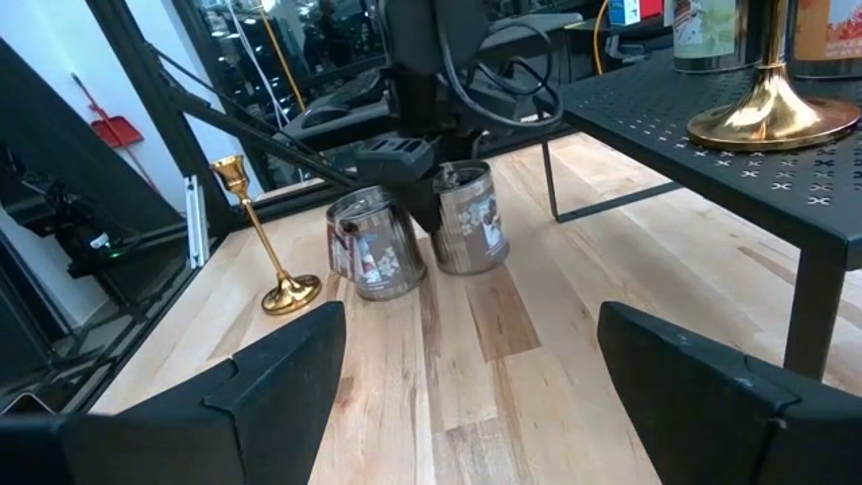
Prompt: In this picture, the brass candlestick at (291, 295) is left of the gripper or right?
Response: left

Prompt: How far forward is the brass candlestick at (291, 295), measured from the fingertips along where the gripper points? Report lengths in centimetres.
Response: 32.0 centimetres

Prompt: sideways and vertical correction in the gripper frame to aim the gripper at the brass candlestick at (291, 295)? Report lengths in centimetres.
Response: 17.1 centimetres left, 15.9 centimetres down

